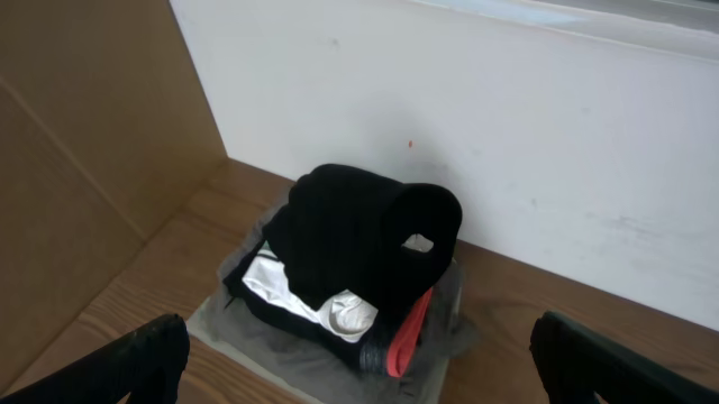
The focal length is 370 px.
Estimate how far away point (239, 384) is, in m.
0.46
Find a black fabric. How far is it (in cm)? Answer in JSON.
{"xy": [338, 231], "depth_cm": 44.3}
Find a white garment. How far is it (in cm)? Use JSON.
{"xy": [345, 314], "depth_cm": 43.0}
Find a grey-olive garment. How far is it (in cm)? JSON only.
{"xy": [290, 357], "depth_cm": 43.3}
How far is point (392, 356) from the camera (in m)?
0.40
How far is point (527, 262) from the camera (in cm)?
58.4
